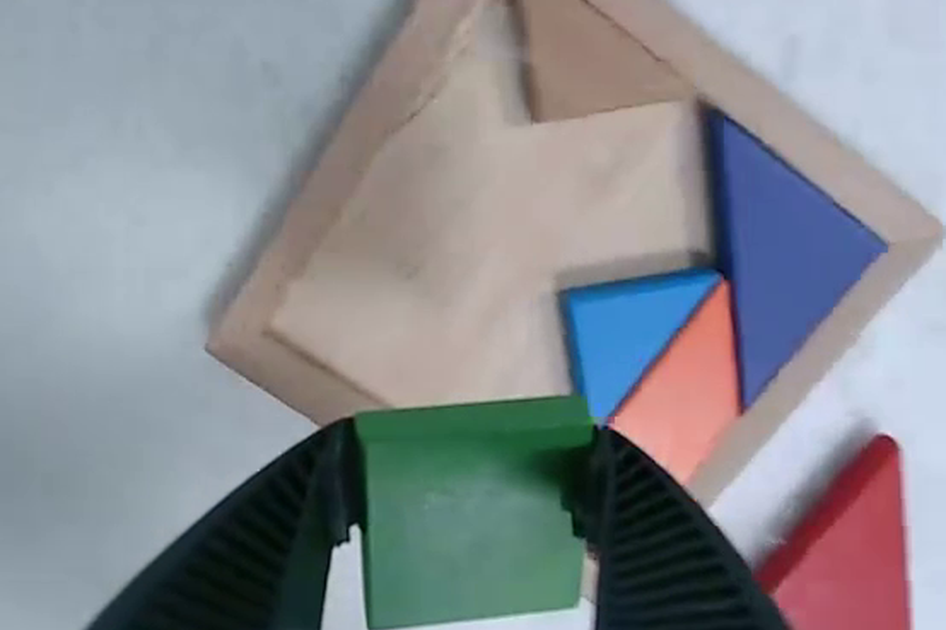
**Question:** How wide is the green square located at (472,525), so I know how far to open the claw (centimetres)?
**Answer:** 3.6 centimetres

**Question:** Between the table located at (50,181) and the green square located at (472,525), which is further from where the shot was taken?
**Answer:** The table

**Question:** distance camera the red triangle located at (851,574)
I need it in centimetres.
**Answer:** 19.1 centimetres

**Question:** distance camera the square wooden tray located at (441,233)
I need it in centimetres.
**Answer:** 17.5 centimetres

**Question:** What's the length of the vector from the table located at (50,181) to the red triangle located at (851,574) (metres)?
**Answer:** 0.212 metres

